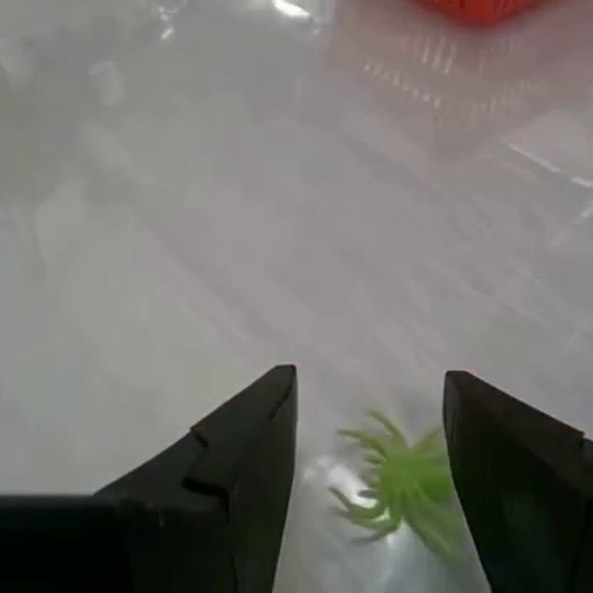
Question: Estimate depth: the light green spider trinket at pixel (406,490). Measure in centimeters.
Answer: 11.7 centimetres

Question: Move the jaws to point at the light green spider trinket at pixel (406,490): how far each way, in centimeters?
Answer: 0.7 centimetres right, 2.5 centimetres down

